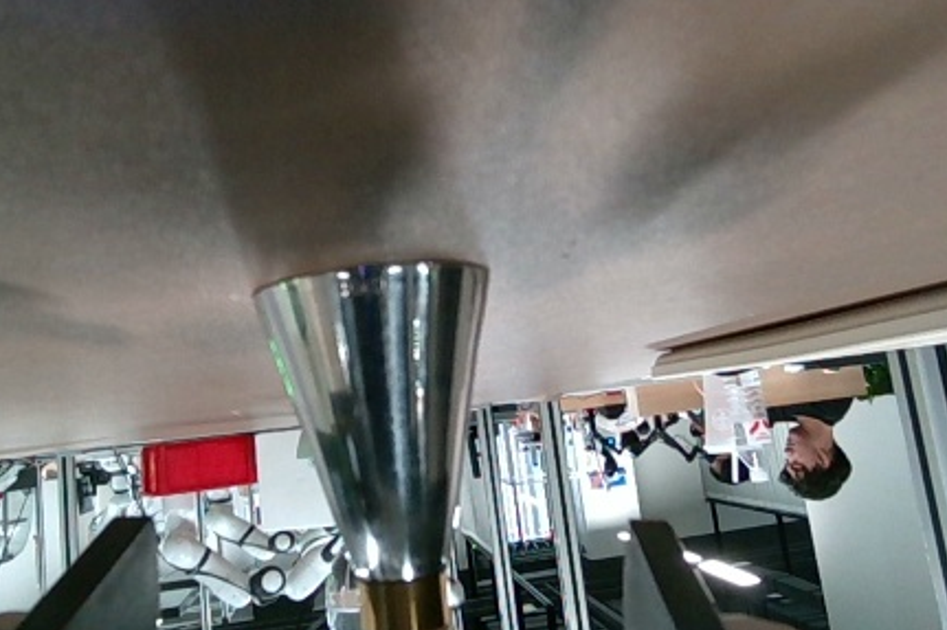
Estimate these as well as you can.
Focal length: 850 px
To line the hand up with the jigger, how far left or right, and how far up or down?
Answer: Left: 0.1 centimeters, up: 5.1 centimeters
